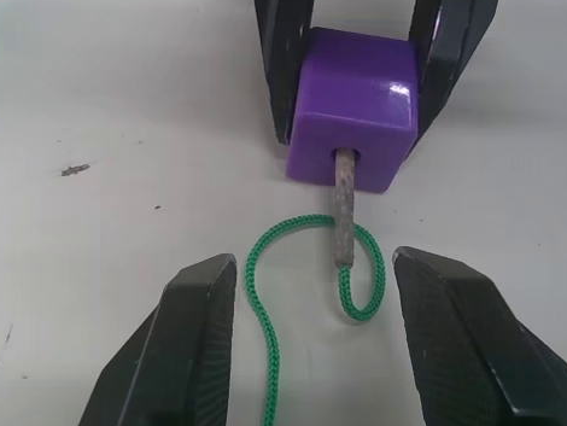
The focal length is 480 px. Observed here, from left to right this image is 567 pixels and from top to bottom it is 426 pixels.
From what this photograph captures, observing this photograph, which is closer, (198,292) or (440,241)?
(198,292)

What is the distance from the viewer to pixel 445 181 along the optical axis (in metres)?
0.135

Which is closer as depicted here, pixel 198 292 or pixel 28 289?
pixel 198 292

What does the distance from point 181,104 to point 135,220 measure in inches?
1.58

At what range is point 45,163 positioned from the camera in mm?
130

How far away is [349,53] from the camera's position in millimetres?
117

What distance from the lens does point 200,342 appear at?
6.6 cm

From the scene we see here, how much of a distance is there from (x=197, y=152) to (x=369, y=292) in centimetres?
6.1

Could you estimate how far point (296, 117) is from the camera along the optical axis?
0.364ft

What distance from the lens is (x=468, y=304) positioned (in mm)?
70

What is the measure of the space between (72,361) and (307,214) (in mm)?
67

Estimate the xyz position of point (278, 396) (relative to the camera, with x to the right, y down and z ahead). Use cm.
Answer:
(-0.1, 4.0, 10.4)

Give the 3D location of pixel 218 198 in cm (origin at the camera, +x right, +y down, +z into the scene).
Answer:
(-1.7, -0.4, 12.7)

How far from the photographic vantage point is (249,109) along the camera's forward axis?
14.3 centimetres

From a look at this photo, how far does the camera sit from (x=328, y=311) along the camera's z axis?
0.115 metres

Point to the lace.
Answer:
[272,332]

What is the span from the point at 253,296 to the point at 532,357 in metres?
0.065
